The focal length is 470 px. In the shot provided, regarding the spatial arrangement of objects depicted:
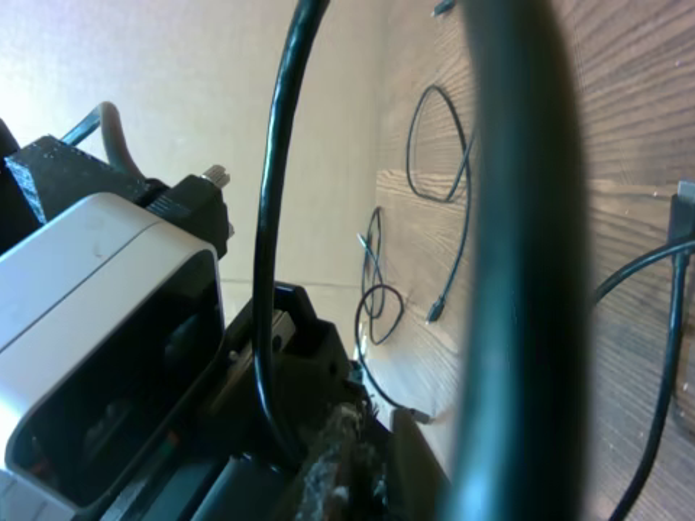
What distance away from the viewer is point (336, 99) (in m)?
0.838

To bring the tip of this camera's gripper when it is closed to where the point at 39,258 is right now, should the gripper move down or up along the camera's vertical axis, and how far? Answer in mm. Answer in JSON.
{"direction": "up", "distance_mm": 35}

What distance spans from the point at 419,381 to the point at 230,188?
495 mm

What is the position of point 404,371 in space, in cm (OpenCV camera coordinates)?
(7.4, 14.0, 59.2)

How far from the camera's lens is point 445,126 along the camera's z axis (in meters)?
0.480

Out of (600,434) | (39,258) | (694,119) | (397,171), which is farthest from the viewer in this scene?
(397,171)

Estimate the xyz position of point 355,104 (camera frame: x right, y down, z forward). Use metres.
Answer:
(0.016, -0.280, 0.843)

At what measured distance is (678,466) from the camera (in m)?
0.190

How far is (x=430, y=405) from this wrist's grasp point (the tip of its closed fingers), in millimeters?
429

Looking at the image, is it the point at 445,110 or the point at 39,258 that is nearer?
the point at 39,258

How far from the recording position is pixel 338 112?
0.842m

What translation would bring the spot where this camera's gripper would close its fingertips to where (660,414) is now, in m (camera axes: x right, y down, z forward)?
(0.132, 0.034, 0.102)

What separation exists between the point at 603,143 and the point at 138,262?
0.243m

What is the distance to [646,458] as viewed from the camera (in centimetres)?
20.4

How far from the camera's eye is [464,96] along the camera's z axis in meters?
0.434

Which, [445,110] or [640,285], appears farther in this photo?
[445,110]

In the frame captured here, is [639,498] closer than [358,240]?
Yes

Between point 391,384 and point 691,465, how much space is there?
484 mm

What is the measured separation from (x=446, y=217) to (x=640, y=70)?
0.847 feet

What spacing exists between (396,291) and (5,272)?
57.6 cm

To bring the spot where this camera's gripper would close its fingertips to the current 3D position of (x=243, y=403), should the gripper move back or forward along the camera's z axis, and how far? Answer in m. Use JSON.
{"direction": "forward", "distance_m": 0.033}

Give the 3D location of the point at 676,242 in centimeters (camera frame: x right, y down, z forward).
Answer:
(14.3, -0.8, 19.2)

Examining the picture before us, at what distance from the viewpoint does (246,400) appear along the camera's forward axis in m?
0.128

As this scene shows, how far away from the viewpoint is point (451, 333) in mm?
448

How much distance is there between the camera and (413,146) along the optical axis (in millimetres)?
590

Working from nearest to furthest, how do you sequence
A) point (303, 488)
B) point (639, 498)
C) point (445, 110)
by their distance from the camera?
point (303, 488)
point (639, 498)
point (445, 110)

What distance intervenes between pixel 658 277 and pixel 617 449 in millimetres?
90
